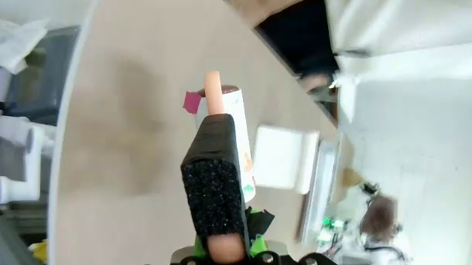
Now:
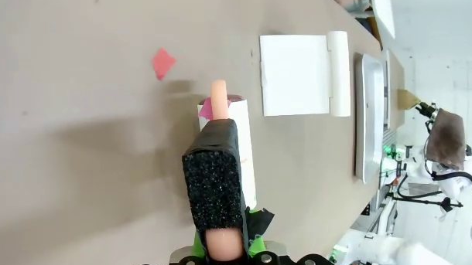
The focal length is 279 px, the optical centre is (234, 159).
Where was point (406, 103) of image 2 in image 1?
[351, 181]
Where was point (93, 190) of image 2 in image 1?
[153, 214]
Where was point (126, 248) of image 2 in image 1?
[159, 257]
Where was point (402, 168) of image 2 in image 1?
[338, 240]
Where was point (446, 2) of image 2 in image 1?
[408, 92]
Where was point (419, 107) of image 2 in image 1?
[363, 185]
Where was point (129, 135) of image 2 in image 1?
[179, 183]
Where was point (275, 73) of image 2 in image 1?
[262, 154]
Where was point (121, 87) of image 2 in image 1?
[182, 151]
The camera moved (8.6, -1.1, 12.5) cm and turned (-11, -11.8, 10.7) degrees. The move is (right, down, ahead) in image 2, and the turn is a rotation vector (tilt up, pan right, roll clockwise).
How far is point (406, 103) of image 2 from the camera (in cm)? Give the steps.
Same point in image 1: (351, 181)
Lens distortion: too large to triangulate
Depth by eye ~ 210.3 cm
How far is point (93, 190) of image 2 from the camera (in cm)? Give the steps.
Same point in image 1: (153, 214)
Lens distortion: too large to triangulate
Depth by eye ~ 18.8 cm
